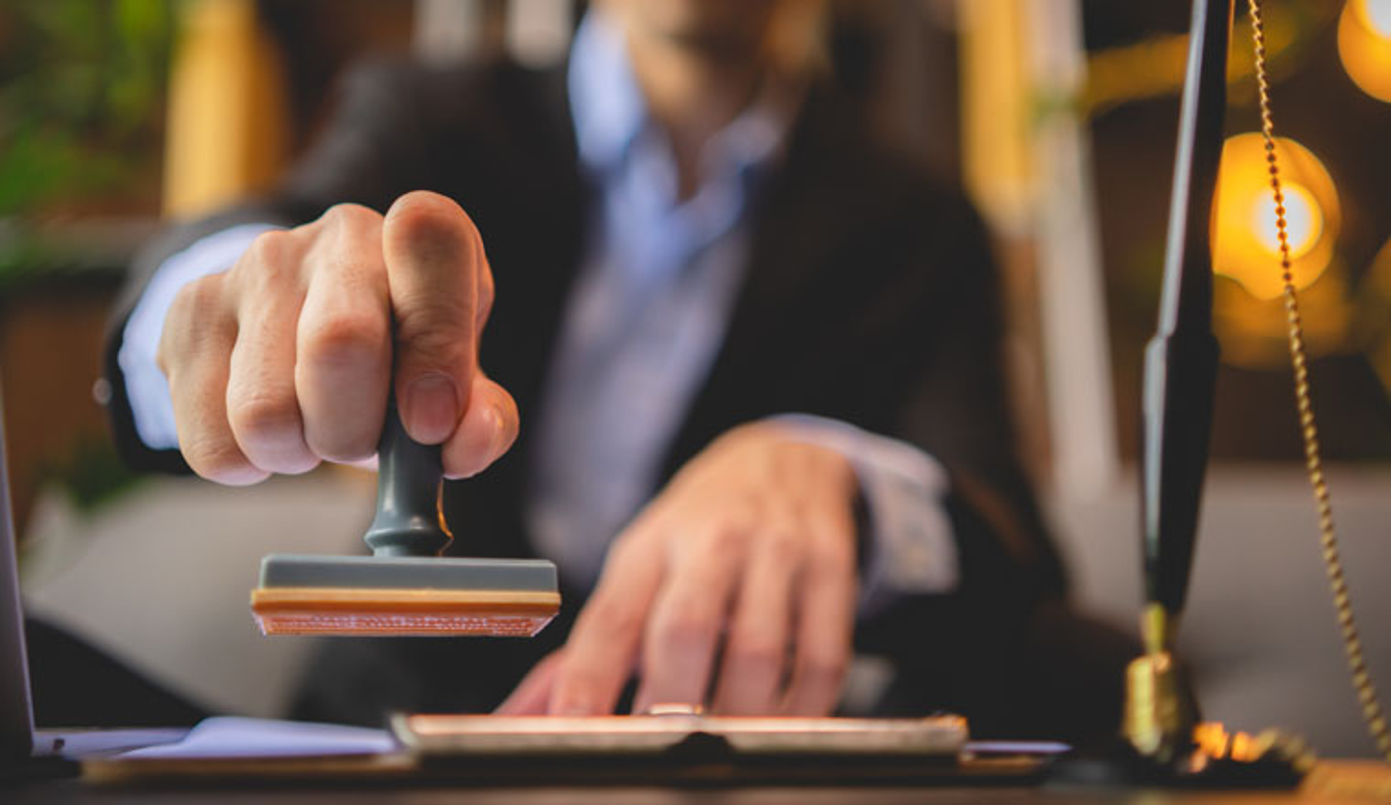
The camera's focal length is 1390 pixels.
Need depth of the clipboard from the camera.
=> 434 millimetres.
How far back from the lens is the white paper at pixel (269, 741)?
=> 499 millimetres.
Which is the far one, the spot at pixel (425, 242) or the spot at pixel (678, 679)?
=> The spot at pixel (678, 679).
Please verify whether the lens is less than 500 millimetres from the spot at pixel (782, 536).
=> Nope.
From the camera, how far is the spot at pixel (643, 586)?
=> 622 millimetres.
I want to know how far the clipboard at pixel (703, 751) is from the white paper at pixel (269, 741).
=> 169 millimetres.
